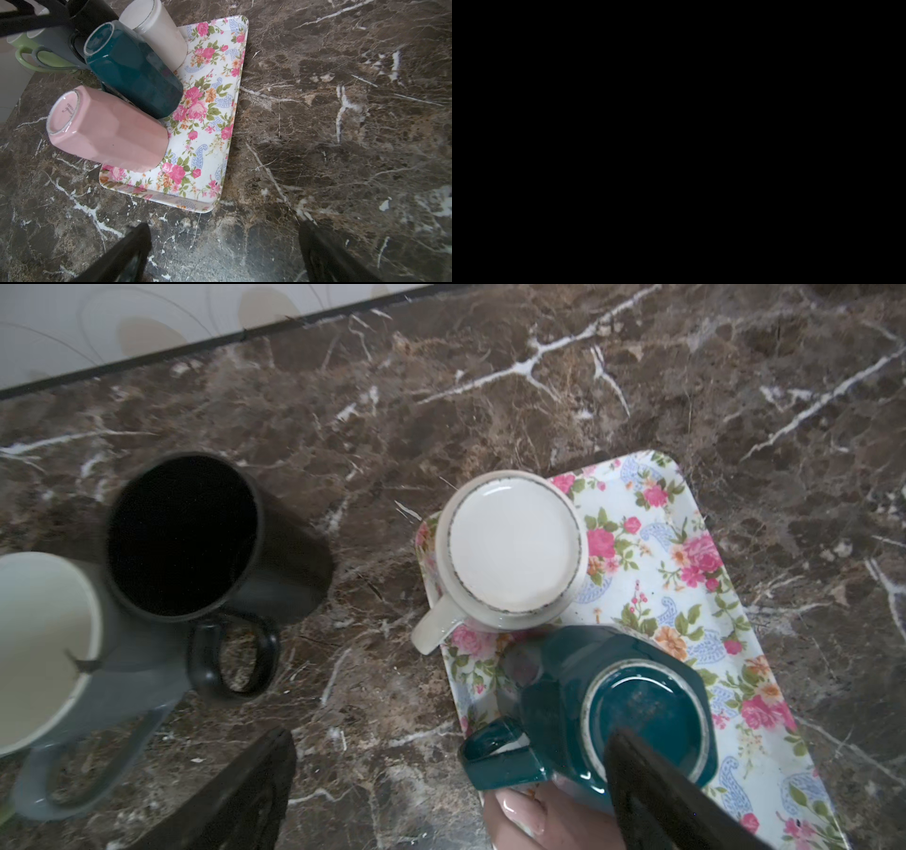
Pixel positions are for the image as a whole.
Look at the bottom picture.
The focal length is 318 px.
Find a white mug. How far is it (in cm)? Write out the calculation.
Location: (513, 543)
Endpoints: (493, 630), (529, 473)
Apparent size = √((529 - 493)² + (630 - 473)²) = 161 px
Physical size ≈ 8.1 cm
Depth = focal length × physical size / apparent size = 318 × 8.1 / 161 = 16.0 cm
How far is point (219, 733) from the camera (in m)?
0.227
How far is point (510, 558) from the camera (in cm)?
16.3
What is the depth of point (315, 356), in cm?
28.6
